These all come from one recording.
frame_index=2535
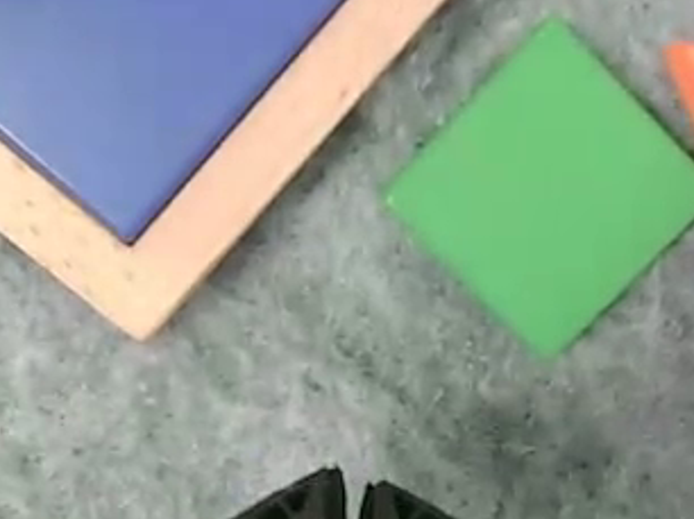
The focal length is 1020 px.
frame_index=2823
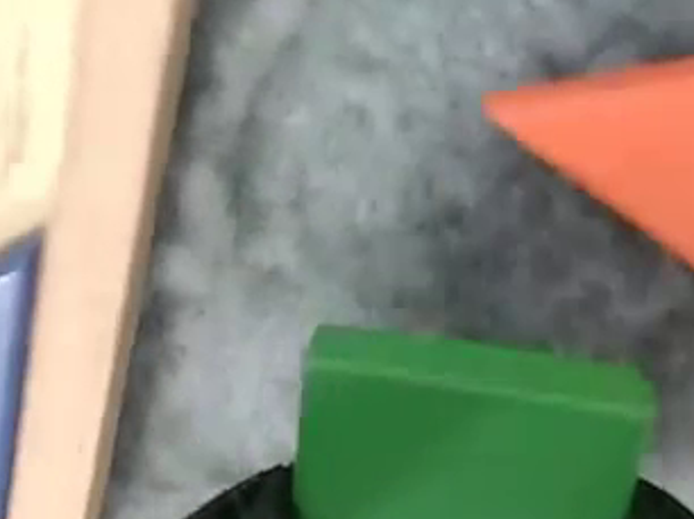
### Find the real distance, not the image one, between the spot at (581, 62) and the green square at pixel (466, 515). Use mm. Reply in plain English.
roughly 53 mm

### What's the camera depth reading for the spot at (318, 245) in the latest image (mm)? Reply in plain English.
Depth: 128 mm.

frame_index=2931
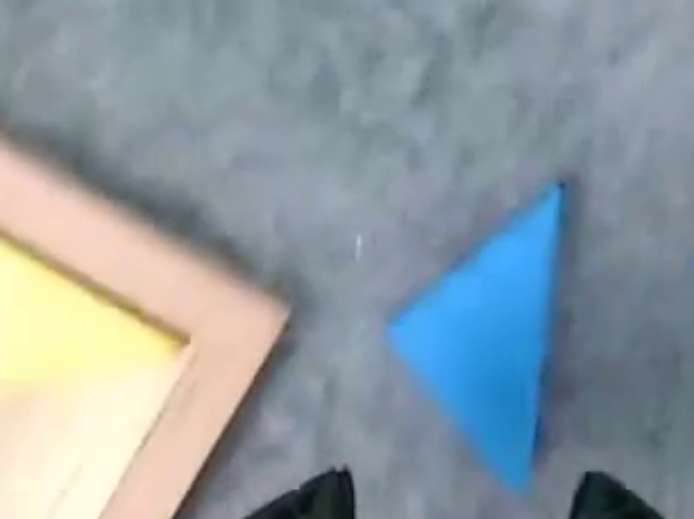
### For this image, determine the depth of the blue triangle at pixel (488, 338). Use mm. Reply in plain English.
156 mm, roughly.

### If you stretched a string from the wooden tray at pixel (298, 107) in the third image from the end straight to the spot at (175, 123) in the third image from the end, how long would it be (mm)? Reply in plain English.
Estimated: 17 mm.

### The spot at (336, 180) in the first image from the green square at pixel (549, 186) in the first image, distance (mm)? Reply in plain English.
Roughly 32 mm.

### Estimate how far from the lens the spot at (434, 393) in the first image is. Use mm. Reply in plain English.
About 159 mm from the camera.

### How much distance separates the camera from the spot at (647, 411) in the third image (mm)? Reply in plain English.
Roughly 165 mm.

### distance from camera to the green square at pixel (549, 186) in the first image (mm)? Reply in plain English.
Maybe 147 mm.

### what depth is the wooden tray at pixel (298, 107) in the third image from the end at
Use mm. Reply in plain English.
The depth is 146 mm.

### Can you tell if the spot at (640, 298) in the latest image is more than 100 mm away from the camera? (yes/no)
Yes

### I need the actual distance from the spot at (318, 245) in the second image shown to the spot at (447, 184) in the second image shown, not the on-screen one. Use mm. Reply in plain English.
Somewhere around 18 mm.

